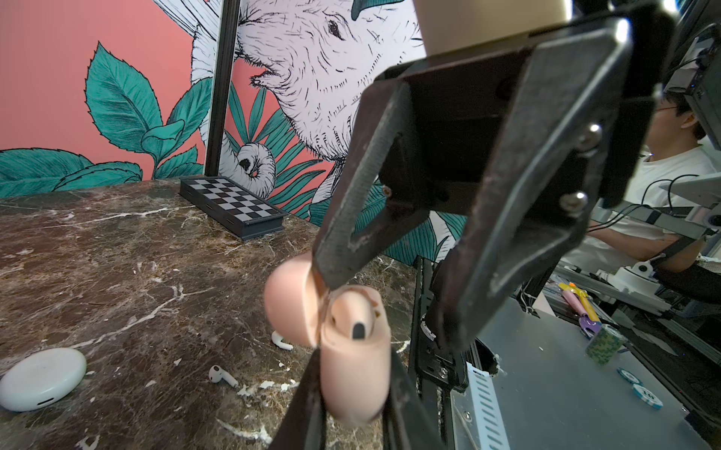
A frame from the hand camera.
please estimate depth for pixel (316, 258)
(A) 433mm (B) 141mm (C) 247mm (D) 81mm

D

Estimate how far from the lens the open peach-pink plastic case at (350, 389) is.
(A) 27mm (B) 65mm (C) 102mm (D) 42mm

B

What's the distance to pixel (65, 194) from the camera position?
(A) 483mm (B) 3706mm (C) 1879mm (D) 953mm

A

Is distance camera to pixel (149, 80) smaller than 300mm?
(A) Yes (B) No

B

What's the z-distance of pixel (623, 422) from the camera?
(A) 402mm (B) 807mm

A

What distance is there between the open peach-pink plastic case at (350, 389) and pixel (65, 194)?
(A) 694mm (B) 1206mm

A

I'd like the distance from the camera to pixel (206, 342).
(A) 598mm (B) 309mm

B

